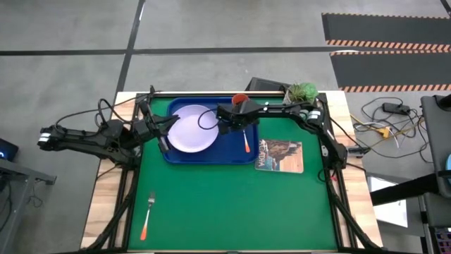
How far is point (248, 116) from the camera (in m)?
0.811
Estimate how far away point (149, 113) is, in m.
0.756
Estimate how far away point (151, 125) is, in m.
0.761
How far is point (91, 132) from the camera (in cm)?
76.0
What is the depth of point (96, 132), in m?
0.762
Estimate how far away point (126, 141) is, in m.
0.729
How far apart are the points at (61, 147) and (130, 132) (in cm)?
29.1
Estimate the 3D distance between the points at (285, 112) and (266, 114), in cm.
7.2
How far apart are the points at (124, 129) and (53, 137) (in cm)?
26.0
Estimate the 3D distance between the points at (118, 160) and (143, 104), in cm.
30.3
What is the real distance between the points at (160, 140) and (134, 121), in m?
0.106
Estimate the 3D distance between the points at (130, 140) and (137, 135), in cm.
2.7
